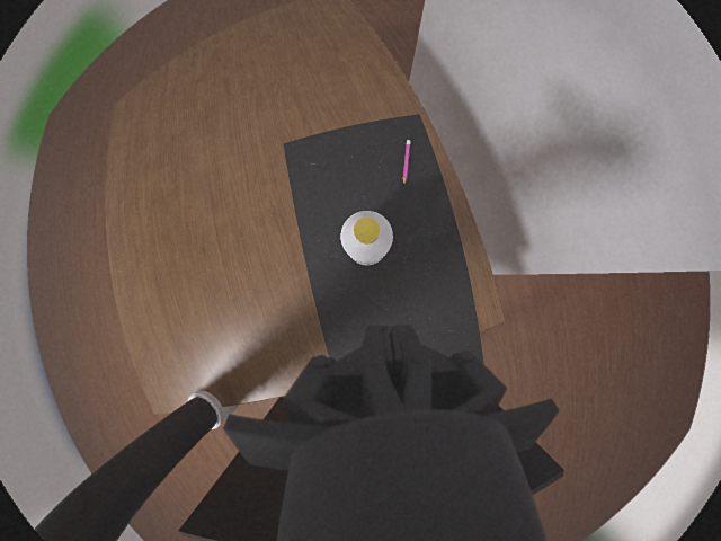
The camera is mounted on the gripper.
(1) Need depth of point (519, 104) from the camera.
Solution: Depth: 0.49 metres.
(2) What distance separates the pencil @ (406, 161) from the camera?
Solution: Looks like 0.43 metres.
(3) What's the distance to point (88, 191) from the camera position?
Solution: I'd say 1.33 metres.
